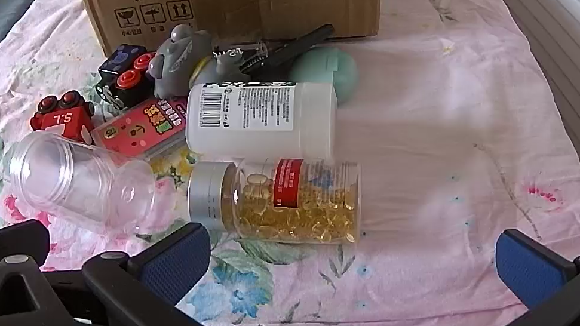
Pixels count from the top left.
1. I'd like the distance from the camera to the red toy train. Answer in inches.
About 10.6 inches from the camera.
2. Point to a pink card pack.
145,129
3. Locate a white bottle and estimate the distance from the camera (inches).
262,123, 9.3 inches
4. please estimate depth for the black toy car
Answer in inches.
Its depth is about 11.9 inches.
